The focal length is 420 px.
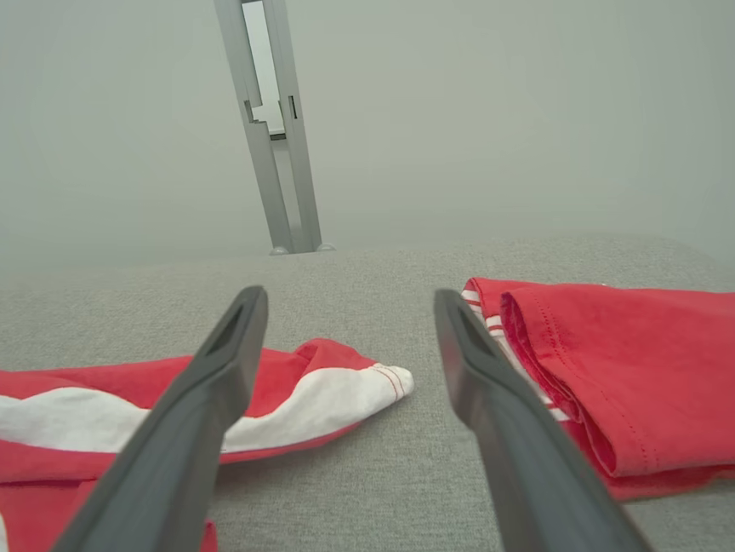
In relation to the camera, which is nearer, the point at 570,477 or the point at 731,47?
the point at 570,477

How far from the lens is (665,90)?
670 mm

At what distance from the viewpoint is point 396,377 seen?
25.5 centimetres

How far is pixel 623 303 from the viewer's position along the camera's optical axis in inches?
10.36

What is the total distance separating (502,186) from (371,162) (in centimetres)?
22.9

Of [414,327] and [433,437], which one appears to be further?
[414,327]

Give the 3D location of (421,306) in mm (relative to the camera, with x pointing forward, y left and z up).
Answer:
(346, -43, -25)

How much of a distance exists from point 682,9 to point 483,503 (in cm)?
75.6

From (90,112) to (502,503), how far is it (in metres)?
0.825

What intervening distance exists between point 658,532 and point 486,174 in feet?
1.977

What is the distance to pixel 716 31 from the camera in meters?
0.630

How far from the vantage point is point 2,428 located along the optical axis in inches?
7.54

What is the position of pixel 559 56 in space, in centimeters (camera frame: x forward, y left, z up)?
(63.4, -28.7, 32.9)

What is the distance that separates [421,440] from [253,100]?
606mm

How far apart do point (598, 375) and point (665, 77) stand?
2.133 feet

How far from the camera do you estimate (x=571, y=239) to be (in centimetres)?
45.9

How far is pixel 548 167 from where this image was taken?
720 millimetres

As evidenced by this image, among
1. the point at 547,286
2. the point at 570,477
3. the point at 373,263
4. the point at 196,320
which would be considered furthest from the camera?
the point at 373,263

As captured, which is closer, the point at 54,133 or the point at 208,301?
the point at 208,301

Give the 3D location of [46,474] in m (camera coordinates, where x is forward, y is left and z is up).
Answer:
(0.184, 0.152, -0.094)

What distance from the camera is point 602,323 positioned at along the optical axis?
261 millimetres

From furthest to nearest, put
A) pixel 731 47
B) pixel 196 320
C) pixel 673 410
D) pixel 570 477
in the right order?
pixel 731 47 > pixel 196 320 > pixel 673 410 > pixel 570 477

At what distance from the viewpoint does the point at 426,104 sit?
660 millimetres
